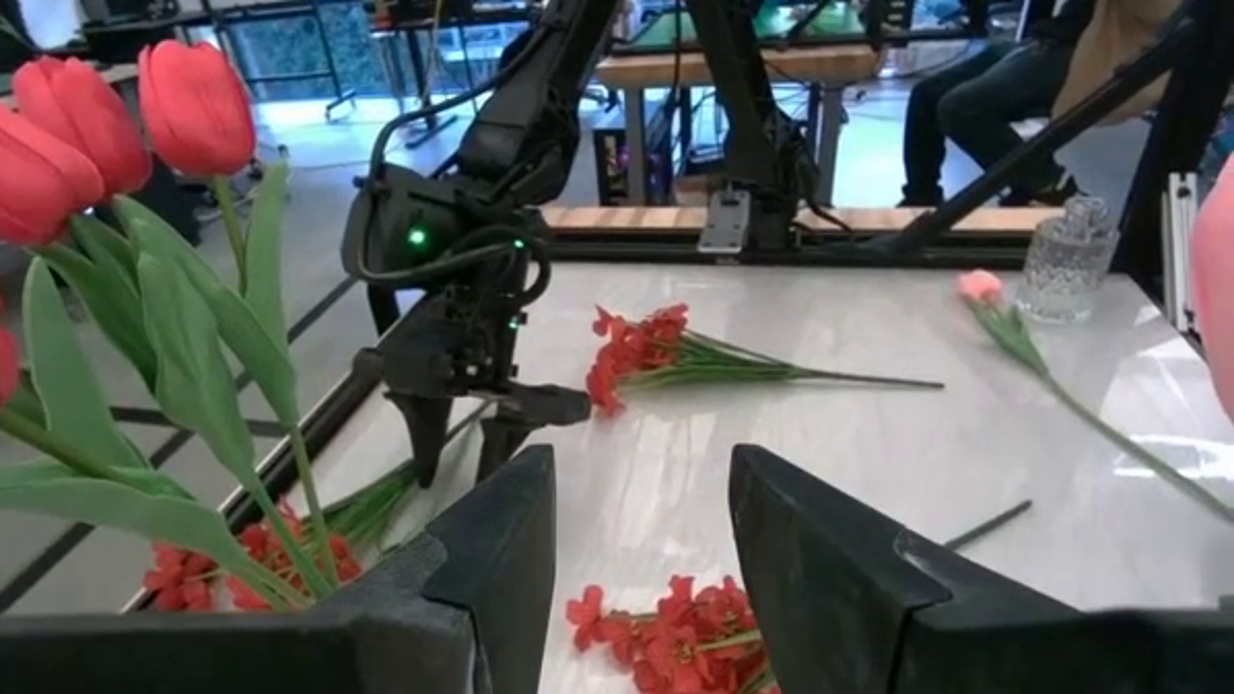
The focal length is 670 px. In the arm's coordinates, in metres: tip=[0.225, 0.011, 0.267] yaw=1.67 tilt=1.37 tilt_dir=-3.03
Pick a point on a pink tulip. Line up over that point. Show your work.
Pink tulip: at (69, 99)
Spot straight below the gripper: below the image
Offset right in the image ≈ -0.172 m
Offset up in the image ≈ 0.140 m
Image right, in the arm's axes = (cos(yaw), sin(yaw)) = (cos(1.67), sin(1.67)) = (-0.099, 0.995)
Image up, in the arm's axes = (-sin(yaw), cos(yaw)) = (-0.995, -0.099)
Move = offset right · image right + offset up · image up = -0.172 · (-0.099, 0.995) + 0.140 · (-0.995, -0.099) = (-0.122, -0.185) m
New position = tip + move = (0.225, 0.011) + (-0.122, -0.185) = (0.103, -0.174) m
Distance to move = √((-0.122)² + (-0.185)²) = 0.222 m
Lined up to begin with (within 0.02 m)? 0.222 ≥ 0.02, so no
